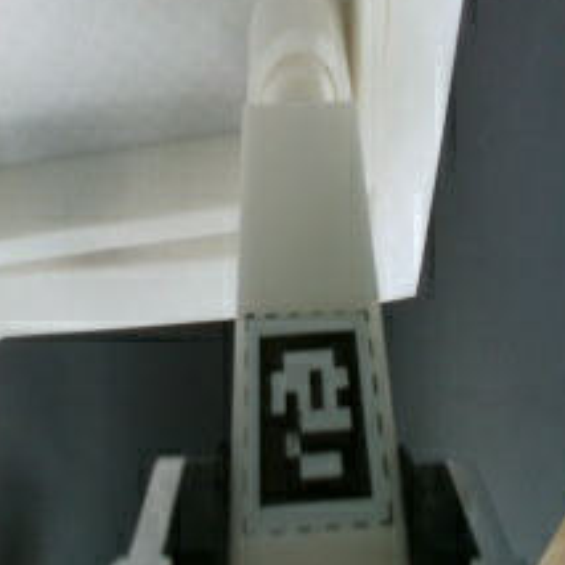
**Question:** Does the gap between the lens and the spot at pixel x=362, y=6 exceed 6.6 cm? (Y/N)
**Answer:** Y

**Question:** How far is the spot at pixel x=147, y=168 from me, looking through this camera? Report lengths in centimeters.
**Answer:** 16.4 cm

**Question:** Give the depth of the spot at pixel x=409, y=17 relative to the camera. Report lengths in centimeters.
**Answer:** 12.0 cm

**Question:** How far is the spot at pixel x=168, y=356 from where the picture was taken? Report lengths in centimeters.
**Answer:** 23.2 cm

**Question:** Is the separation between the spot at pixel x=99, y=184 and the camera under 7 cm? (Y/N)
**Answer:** N

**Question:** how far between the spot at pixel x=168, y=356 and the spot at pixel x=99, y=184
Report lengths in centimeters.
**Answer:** 8.1 cm

